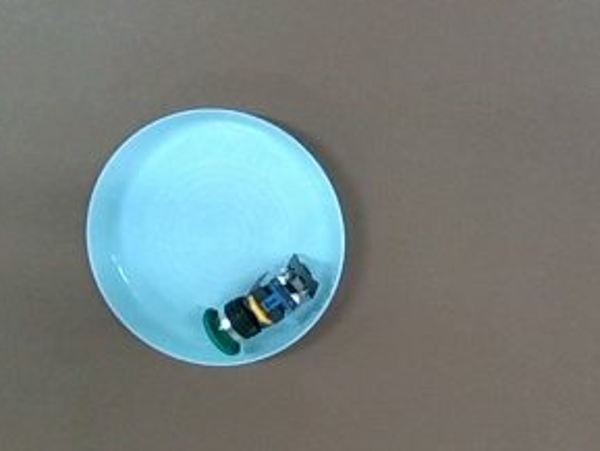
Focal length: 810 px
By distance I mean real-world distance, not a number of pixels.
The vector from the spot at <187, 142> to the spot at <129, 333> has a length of 15.2 cm.
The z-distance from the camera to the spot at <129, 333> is 62.8 cm.
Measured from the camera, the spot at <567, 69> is 53.3 cm away.
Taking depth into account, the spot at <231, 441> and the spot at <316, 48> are 30.0 cm apart.
